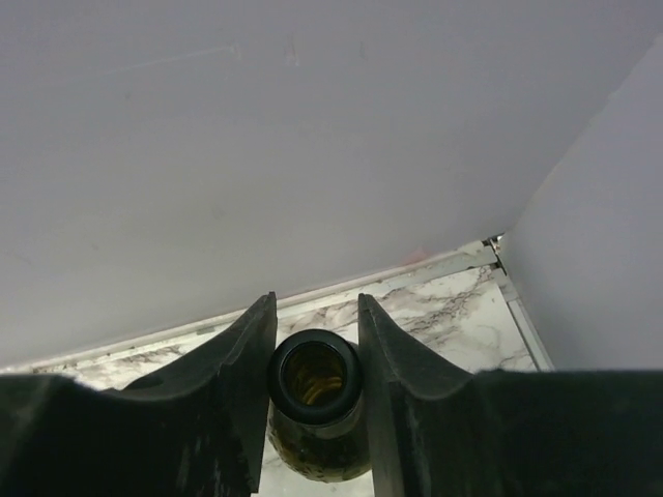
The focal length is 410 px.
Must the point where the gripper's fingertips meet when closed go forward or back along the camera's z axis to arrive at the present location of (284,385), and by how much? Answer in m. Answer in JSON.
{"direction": "back", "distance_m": 0.030}

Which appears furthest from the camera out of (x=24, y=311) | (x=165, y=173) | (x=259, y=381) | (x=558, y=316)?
(x=558, y=316)

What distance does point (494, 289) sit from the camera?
0.444 meters

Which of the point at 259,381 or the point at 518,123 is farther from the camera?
the point at 518,123

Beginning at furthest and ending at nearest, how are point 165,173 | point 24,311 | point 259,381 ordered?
point 24,311 > point 165,173 > point 259,381

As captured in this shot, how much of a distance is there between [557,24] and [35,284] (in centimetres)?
38.9

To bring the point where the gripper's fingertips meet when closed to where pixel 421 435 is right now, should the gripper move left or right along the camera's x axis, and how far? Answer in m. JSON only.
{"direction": "right", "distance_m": 0.016}

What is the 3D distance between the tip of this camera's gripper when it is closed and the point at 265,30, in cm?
12.4

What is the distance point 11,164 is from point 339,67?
0.571 ft

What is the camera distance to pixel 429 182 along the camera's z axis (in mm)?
332

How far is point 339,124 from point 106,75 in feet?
0.406

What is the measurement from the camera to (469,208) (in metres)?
0.394

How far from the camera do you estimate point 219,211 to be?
0.289m

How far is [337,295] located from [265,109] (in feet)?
0.860

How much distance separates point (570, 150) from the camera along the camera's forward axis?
1.123 feet

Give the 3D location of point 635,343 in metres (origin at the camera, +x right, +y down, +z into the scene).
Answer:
(0.245, 0.075, 0.327)

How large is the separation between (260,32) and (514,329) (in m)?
0.376

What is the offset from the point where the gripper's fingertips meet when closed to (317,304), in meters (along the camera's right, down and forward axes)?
(-0.013, 0.038, 0.292)

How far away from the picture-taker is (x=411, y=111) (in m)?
0.251

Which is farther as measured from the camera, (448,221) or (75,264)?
(448,221)

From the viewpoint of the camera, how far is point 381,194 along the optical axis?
12.87 inches

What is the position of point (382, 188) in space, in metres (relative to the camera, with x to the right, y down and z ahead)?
(0.038, -0.049, 0.321)

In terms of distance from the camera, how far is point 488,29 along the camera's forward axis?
211 millimetres

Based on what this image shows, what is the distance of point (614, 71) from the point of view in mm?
268

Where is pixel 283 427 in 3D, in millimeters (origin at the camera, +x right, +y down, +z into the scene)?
(-16, 56, 128)

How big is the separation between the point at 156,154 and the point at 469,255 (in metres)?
0.360

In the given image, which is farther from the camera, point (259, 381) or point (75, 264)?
point (75, 264)
